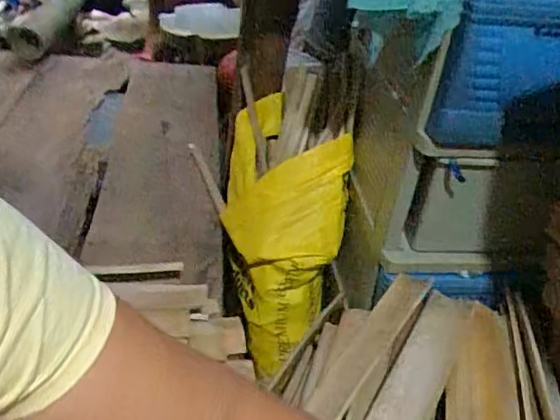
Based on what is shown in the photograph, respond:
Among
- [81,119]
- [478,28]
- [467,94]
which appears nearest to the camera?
[478,28]

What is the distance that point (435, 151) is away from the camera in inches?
29.91

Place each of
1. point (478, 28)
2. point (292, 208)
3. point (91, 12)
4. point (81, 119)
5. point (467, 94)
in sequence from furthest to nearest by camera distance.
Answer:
point (91, 12), point (81, 119), point (292, 208), point (467, 94), point (478, 28)

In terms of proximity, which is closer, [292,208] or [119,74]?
[292,208]

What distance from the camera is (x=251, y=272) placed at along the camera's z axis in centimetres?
103.7

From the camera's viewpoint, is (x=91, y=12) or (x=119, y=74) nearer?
(x=119, y=74)

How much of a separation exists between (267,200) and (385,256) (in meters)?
0.268

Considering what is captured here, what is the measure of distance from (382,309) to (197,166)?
610mm

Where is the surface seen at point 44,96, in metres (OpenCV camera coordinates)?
(-0.629, -0.302, 1.505)

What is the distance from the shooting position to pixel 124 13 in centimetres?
254.6

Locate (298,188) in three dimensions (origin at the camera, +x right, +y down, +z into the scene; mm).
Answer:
(32, -39, 1008)

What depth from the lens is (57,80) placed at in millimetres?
1569

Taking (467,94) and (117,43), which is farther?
(117,43)

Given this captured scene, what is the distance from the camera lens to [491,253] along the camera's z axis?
879 mm

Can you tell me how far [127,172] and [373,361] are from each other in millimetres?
786

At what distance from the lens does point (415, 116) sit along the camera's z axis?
2.964 ft

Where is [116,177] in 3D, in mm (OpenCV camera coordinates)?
(-376, -75, 1291)

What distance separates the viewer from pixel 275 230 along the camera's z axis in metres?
1.031

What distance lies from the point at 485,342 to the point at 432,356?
0.078 m

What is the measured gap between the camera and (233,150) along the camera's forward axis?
117.0cm

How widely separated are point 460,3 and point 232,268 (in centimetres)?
63.4

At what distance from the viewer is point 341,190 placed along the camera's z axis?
1023 mm
